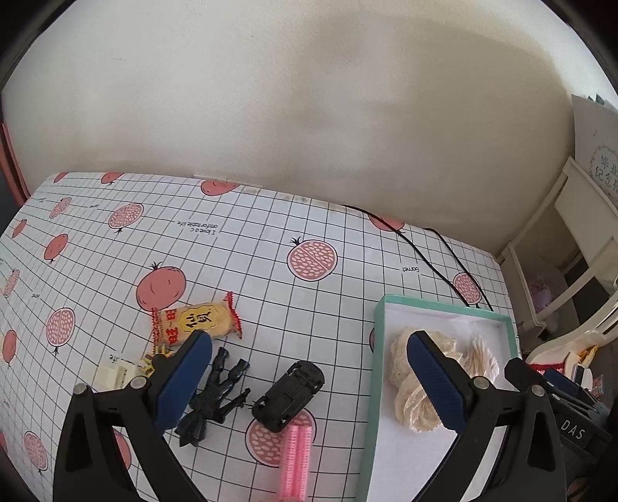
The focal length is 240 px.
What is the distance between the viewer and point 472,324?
27.4 centimetres

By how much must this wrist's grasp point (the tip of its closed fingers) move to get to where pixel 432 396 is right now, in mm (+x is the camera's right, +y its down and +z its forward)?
(52, 20, -53)

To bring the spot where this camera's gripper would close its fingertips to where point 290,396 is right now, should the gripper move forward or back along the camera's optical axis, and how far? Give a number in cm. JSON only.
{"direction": "forward", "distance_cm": 5.6}

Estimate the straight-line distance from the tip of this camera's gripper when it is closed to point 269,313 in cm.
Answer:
13.7

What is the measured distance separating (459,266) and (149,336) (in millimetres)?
466

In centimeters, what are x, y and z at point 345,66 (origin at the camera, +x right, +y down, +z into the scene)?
(5.7, -30.3, 26.2)

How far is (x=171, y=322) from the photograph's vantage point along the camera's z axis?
207 millimetres

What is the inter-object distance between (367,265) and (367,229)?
0.070 meters

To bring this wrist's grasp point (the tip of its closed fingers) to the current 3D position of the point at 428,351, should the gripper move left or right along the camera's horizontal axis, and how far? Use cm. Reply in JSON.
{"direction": "right", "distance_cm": 5.3}

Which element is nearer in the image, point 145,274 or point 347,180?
point 145,274

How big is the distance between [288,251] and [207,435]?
0.242 m

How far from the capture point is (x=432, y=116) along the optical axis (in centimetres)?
29.4

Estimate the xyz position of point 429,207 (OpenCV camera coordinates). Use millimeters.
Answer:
(252, -122, 434)

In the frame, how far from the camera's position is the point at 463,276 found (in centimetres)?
33.8

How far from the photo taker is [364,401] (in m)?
0.213

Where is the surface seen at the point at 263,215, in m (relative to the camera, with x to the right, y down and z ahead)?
(-0.066, -0.076, 0.348)

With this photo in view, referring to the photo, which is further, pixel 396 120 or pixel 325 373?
pixel 396 120

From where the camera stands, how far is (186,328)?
20.6 centimetres

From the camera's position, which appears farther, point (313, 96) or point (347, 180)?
point (347, 180)

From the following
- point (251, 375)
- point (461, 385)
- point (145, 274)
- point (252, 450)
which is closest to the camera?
point (461, 385)

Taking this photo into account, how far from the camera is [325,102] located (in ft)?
1.045

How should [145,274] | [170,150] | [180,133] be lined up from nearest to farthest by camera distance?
1. [145,274]
2. [180,133]
3. [170,150]

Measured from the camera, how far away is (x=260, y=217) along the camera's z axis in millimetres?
345

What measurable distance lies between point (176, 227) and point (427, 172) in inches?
17.29

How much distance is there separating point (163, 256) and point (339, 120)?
0.343 m

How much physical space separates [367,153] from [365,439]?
16.68 inches

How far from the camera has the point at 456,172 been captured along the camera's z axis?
0.359 m
